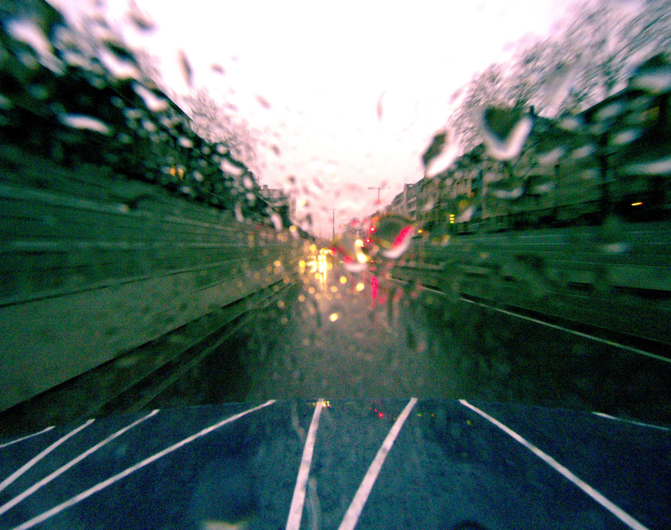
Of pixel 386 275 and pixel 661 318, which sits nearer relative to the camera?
pixel 661 318

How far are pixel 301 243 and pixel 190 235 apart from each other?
1044 inches

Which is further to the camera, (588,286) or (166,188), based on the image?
(588,286)

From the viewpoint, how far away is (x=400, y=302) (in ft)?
31.7

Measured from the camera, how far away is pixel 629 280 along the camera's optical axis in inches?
528

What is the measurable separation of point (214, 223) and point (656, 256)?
17.5 m

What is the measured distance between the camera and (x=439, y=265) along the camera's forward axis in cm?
3448

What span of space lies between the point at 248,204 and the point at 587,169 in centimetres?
3709

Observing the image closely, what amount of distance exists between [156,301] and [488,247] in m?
25.6

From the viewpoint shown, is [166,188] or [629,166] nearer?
[166,188]

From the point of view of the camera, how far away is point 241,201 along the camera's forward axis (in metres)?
10.2

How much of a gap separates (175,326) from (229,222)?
154 inches

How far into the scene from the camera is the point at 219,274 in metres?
7.47

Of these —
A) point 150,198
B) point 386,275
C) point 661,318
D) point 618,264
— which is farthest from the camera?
point 386,275

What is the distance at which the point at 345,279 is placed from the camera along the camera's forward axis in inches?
772

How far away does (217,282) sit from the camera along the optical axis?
7.28 meters

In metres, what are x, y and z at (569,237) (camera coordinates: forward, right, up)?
(16.49, 13.25, 1.60)

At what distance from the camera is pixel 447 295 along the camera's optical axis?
10.7m

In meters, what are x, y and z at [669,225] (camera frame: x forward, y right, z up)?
(11.87, 13.39, 1.59)

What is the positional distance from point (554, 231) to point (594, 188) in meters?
19.6

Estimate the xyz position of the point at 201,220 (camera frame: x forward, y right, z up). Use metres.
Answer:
(6.36, -3.22, 1.05)

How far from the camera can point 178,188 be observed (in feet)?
17.1

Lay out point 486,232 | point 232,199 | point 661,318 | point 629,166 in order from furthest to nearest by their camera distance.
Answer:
point 629,166 → point 486,232 → point 661,318 → point 232,199
